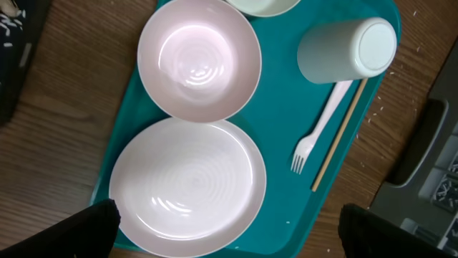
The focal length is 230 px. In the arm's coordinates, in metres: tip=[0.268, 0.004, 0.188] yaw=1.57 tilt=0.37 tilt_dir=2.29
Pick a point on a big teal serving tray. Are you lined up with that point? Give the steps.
Big teal serving tray: at (277, 118)
Going straight down, the gripper lands at: (184, 126)
Error right in the picture ≈ 0.123 m
Error up in the picture ≈ 0.002 m
Picture right, in the arm's axes = (cos(yaw), sin(yaw)) = (cos(1.57), sin(1.57)) = (0.001, 1.000)
Picture up, in the arm's axes = (-sin(yaw), cos(yaw)) = (-1.000, 0.001)
Move = error right × picture right + error up × picture up = 0.123 × (0.001, 1.000) + 0.002 × (-1.000, 0.001) = (-0.002, 0.123) m
Target = tip + move = (0.268, 0.004) + (-0.002, 0.123) = (0.266, 0.127) m
Length of the move = √((-0.002)² + 0.123²) = 0.123 m
Lined up (within 0.02 m)? 0.123 ≥ 0.02, so no
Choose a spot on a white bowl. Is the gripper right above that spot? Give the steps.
White bowl: at (199, 49)
Going straight down, the gripper lands at: (184, 126)
Error right in the picture ≈ 0.019 m
Error up in the picture ≈ 0.084 m
Picture right, in the arm's axes = (cos(yaw), sin(yaw)) = (cos(1.57), sin(1.57)) = (0.001, 1.000)
Picture up, in the arm's axes = (-sin(yaw), cos(yaw)) = (-1.000, 0.001)
Move = error right × picture right + error up × picture up = 0.019 × (0.001, 1.000) + 0.084 × (-1.000, 0.001) = (-0.084, 0.019) m
Target = tip + move = (0.268, 0.004) + (-0.084, 0.019) = (0.184, 0.023) m
Length of the move = √((-0.084)² + 0.019²) = 0.086 m
Lined up (within 0.02 m)? 0.086 ≥ 0.02, so no
